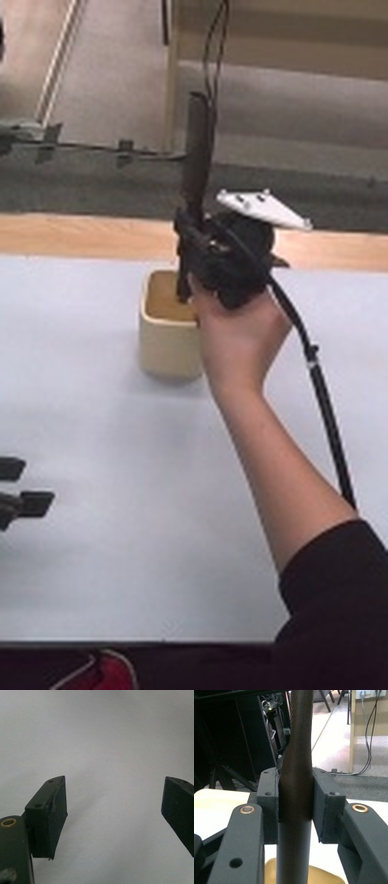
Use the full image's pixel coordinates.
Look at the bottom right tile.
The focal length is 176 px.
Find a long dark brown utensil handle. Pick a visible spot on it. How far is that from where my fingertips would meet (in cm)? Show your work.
Where the fingertips would meet: at (295, 797), depth ≈ 11.2 cm
Long dark brown utensil handle: at (296, 751), depth ≈ 9.1 cm
Forward = object depth − fingertip depth = 9.1 − 11.2 = -2.1 cm
Right of the fingertips ≈ -0.1 cm
Down from the fingertips ≈ -2.5 cm
Total distance = √(forward² + right² + down²) = √((-2.1)² + (-0.1)² + (-2.5)²) = 3.3 cm
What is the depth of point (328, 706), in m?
2.908
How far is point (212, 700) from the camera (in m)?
1.063
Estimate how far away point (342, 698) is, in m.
3.213
